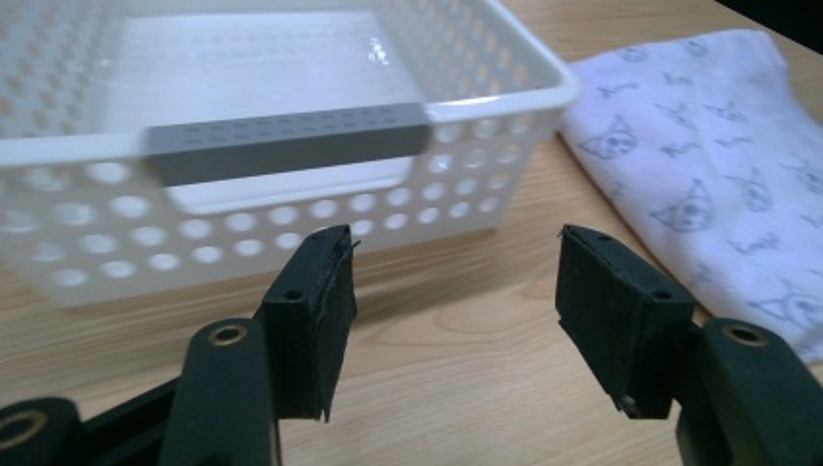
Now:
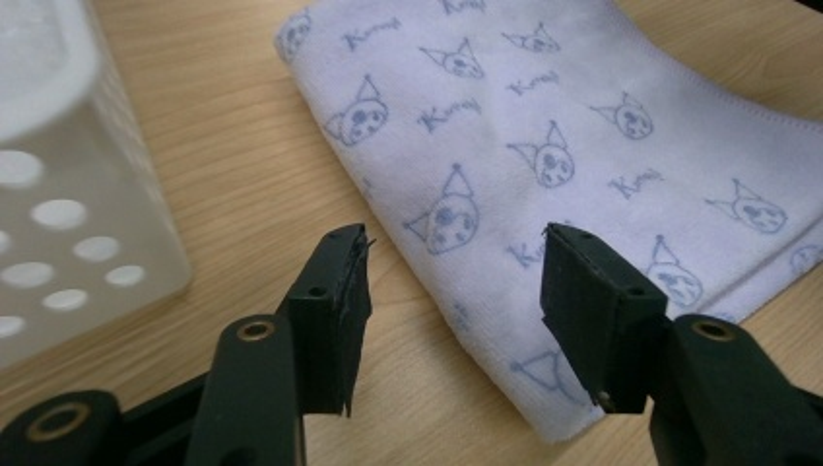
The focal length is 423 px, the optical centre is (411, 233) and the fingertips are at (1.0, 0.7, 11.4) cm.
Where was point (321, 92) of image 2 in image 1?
[581, 122]
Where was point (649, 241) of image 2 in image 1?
out of view
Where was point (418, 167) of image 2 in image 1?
[666, 178]
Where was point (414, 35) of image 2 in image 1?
[648, 95]
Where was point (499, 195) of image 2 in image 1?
[724, 205]
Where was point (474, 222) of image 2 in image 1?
[710, 217]
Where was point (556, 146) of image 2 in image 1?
[757, 184]
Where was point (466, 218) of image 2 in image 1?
[706, 214]
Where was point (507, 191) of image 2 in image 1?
[728, 204]
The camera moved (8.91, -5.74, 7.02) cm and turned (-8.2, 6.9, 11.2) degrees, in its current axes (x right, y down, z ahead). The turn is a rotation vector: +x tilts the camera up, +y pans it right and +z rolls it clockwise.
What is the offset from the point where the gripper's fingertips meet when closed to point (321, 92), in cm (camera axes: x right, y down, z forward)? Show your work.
Same point in image 1: (581, 122)
Lens distortion: small
Corrected for the turn = (581, 122) rotated by (8.2, -6.9, -11.2) degrees = (501, 33)
Parallax in x = 501 - 321 = 180 px
Pixels from centre = 501 - 411 = 90 px
Depth = (focal length * move right - pixels from centre * move ahead) / parallax = (423 * 8.91 - 90 * 7.02) / 180 = (3768.93 - 631.8) / 180 = 3137.13 / 180 = 17.4 cm
Right of the camera = (x - centre x) * depth / focal length = (321 - 411) * 17.4 / 423 = -3.7 cm
Down from the camera = (y - centre y) * depth / focal length = (92 - 233) * 17.4 / 423 = -5.8 cm
From the fingertips = (right, down, depth) - fingertips = (-3.7, -5.8, 17.4) - (1.0, 0.7, 11.4) = (-4.7, -6.5, 6.0) cm
Would the fingertips close on that exact spot? no
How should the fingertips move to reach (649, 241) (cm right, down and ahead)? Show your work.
Same point in image 1: out of view, so can't triangulate
Estimated depth: about 15.1 cm
Right of the camera = (x - centre x) * depth / focal length = (649 - 411) * 15.1 / 423 = 8.5 cm
Down from the camera = (y - centre y) * depth / focal length = (241 - 233) * 15.1 / 423 = 0.3 cm
From the fingertips = (right, down, depth) - fingertips = (8.5, 0.3, 15.1) - (1.0, 0.7, 11.4) = (7.5, -0.4, 3.7) cm
Would the fingertips close on that exact spot? no
